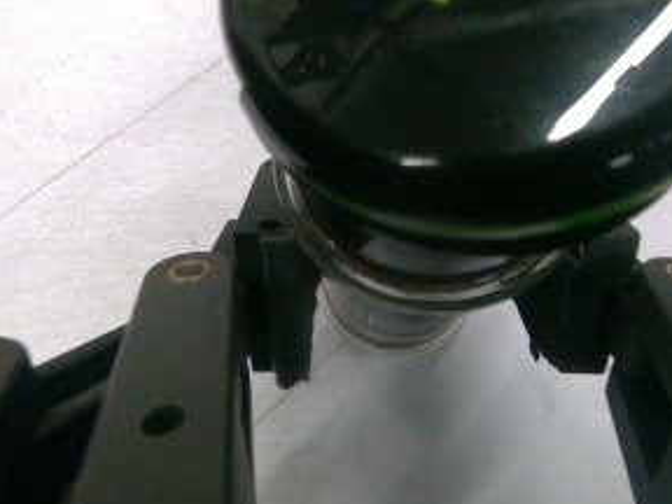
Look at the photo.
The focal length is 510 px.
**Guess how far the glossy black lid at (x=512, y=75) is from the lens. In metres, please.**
0.052

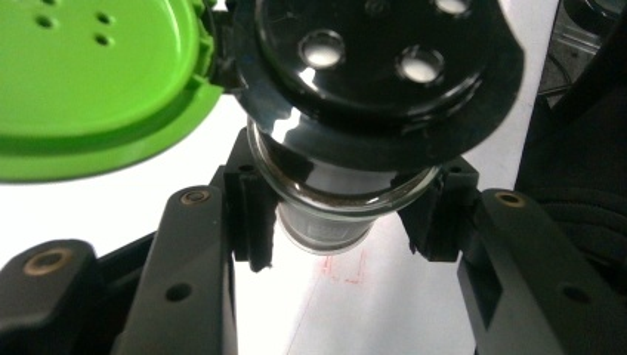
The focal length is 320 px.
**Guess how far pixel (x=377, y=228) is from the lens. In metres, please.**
0.221

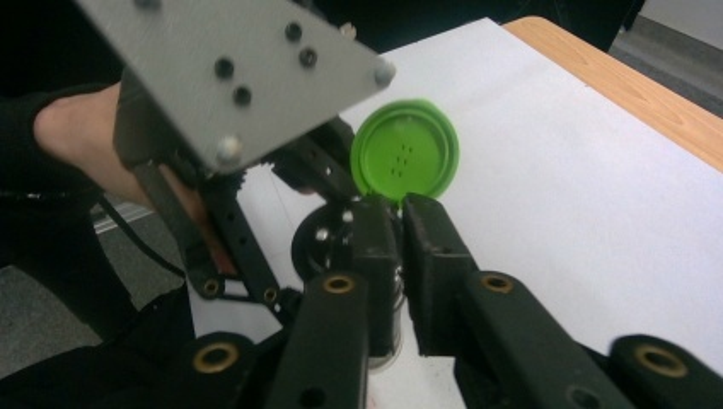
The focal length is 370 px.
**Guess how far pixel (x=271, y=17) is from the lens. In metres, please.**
0.104

